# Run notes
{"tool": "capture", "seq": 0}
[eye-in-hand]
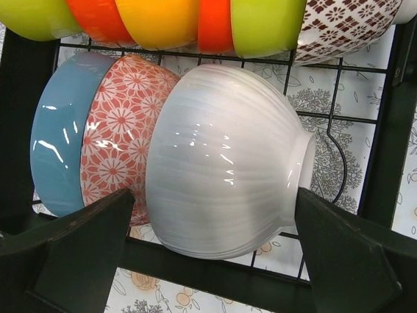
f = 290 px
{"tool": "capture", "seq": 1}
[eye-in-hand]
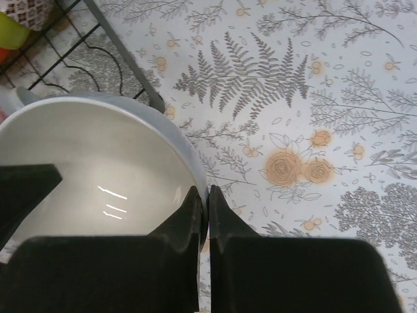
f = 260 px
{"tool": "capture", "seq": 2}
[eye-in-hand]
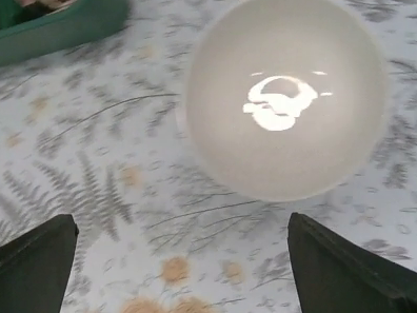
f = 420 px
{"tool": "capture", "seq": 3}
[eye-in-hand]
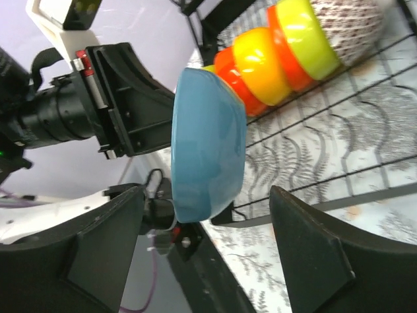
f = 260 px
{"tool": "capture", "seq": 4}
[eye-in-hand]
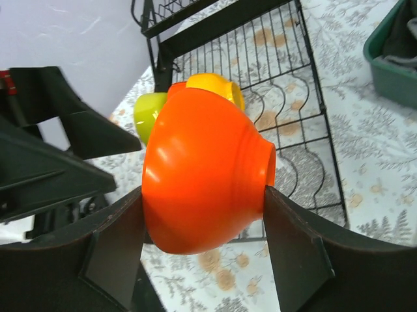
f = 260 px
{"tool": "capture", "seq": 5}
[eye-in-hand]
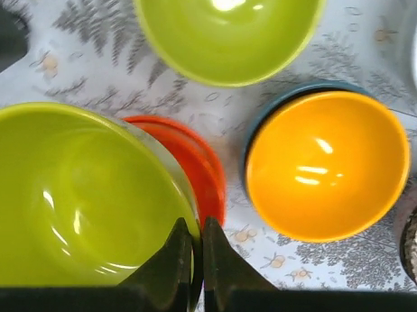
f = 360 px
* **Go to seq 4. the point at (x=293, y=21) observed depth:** 18.0 inches.
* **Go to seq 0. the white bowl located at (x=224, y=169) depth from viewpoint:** 4.9 inches.
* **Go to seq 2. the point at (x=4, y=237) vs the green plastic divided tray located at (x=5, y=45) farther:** The point at (x=4, y=237).
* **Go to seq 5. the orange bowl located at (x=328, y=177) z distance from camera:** 10.9 inches.
